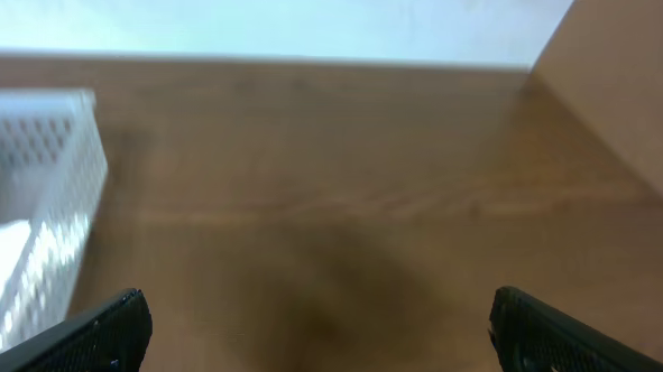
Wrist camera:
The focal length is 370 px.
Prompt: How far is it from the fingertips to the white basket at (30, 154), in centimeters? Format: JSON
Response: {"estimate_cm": 42.2}

